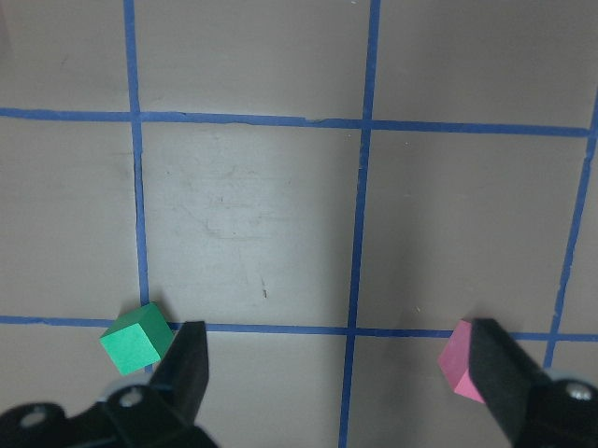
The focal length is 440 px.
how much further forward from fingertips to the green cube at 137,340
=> 27.0 centimeters
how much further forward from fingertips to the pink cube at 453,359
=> 30.6 centimeters
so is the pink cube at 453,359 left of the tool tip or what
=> No
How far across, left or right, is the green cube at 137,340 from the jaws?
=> Left: 19.4 centimeters
